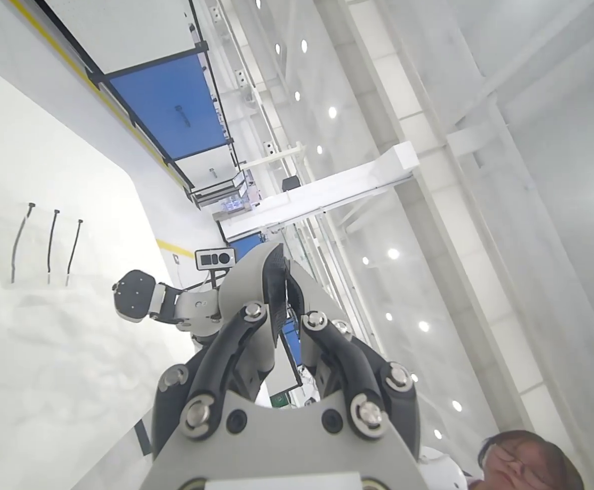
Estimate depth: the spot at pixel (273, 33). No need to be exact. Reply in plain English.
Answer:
From the viewpoint of this photo, the spot at pixel (273, 33) is 4.5 m away.
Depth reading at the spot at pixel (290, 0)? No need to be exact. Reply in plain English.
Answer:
The spot at pixel (290, 0) lies at roughly 3.9 m from the camera.
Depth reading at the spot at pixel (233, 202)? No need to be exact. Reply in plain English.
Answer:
The spot at pixel (233, 202) has a depth from the camera of 3.4 m.
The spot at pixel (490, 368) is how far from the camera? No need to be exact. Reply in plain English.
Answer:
The depth of the spot at pixel (490, 368) is 3.1 m.
